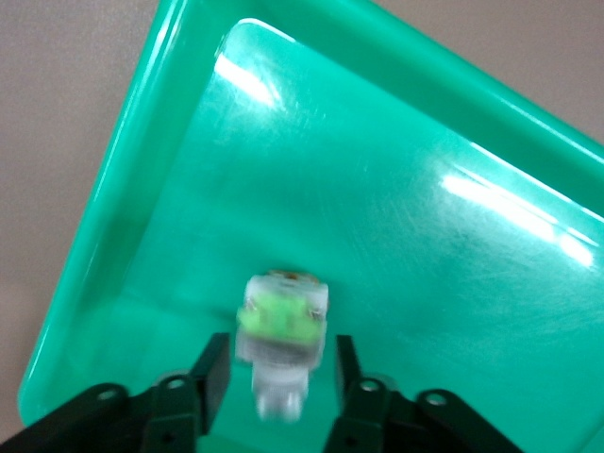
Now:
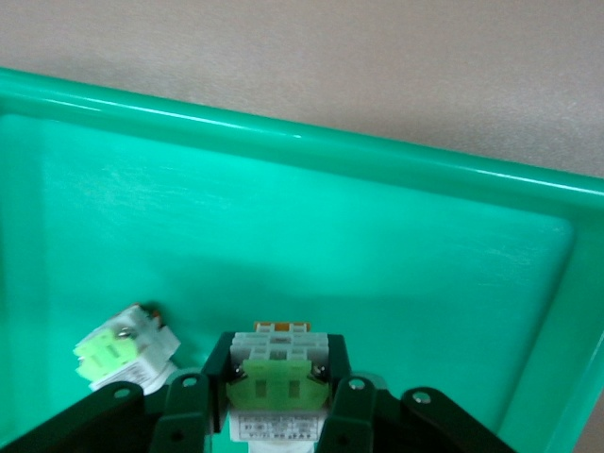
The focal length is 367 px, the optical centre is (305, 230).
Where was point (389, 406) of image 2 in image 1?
on the gripper
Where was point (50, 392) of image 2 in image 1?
[152, 341]
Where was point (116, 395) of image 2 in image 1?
on the gripper
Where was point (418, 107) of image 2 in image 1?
out of view
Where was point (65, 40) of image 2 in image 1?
out of view
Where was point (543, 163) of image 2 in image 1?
out of view
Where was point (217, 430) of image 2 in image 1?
on the gripper
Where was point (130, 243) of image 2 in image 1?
[328, 201]
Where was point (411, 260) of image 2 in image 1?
[578, 287]
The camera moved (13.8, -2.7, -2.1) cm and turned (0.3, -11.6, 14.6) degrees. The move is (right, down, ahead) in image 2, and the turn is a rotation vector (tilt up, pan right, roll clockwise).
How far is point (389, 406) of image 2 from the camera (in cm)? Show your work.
Same point in image 1: it moves with the camera, so can't triangulate
Estimated depth ≈ 11.3 cm
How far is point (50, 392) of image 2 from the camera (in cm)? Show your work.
Same point in image 1: (152, 341)
Lens distortion: small
Corrected for the turn = (152, 341) rotated by (-0.3, 11.6, -14.6) degrees = (263, 361)
Shift in x = 263 - 50 = 213 px
Pixels from centre = 263 - 305 = -42 px
Depth = (focal length × move right - pixels from centre × move ahead) / shift = (367 × 13.8 - (-42) × (-2.1)) / 213 = (5064.6 - 88.2) / 213 = 4976.4 / 213 = 23.4 cm
